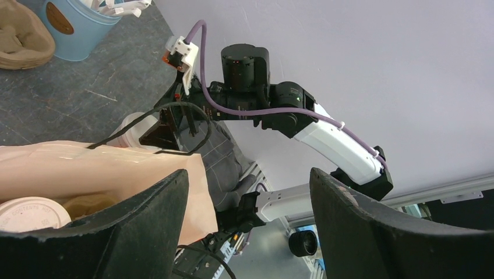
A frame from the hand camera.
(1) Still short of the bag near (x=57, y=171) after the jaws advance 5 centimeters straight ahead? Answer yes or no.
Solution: Yes.
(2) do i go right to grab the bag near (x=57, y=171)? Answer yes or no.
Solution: No.
